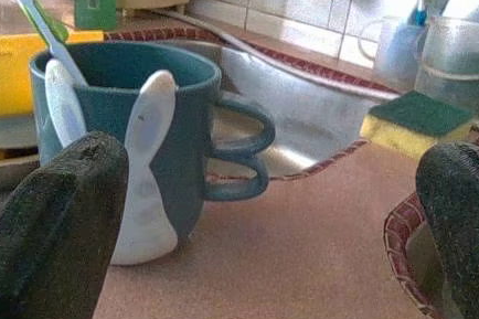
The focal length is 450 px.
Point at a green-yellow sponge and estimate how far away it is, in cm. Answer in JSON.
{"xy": [407, 124], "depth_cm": 37.0}
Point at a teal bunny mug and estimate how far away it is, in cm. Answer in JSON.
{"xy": [105, 109], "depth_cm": 16.7}
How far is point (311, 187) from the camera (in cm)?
30.5
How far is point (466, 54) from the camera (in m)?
0.428
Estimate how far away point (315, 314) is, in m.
0.201
